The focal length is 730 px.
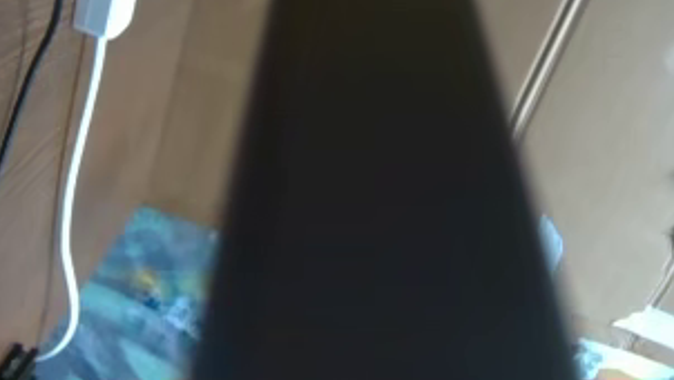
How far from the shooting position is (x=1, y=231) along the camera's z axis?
0.500 m

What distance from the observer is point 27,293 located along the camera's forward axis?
603mm

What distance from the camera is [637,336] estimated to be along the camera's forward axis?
1077mm

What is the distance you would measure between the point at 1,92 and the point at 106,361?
2.648 feet

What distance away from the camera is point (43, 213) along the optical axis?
57.5cm

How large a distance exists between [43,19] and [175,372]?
818 millimetres

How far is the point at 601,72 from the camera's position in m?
0.906

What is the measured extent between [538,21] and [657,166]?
0.872ft

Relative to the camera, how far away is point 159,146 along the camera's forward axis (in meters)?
0.963

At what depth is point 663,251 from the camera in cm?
101.3

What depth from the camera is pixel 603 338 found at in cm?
108.1

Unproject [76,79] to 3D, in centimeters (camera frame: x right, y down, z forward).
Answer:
(-19.1, -8.1, 54.8)

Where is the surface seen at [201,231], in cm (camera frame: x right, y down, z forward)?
(-19.0, 6.0, 104.6)

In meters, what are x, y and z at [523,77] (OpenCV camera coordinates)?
(0.237, -0.142, 0.911)

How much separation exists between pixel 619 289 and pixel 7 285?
0.828 m

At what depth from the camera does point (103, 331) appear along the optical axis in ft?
3.693
